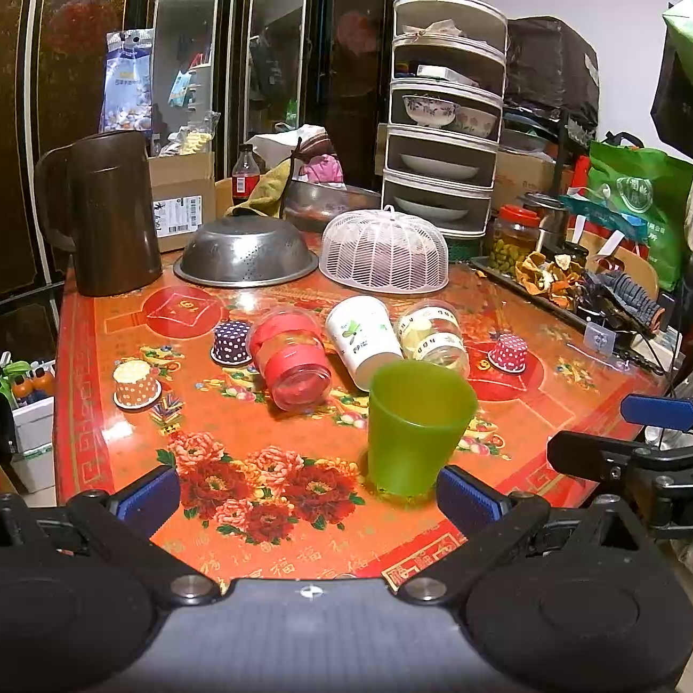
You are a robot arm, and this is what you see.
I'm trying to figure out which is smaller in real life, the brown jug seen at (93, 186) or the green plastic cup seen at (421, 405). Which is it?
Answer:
The green plastic cup.
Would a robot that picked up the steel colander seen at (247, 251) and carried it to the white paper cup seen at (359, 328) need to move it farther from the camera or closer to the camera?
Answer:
Closer.
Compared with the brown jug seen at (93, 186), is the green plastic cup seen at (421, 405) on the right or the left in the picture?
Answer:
Right.
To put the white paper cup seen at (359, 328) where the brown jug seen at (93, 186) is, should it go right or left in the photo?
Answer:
Left.
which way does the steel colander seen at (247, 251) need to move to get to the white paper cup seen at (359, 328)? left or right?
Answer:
Right.
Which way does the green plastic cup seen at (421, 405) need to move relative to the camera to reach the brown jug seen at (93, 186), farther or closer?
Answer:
Farther.
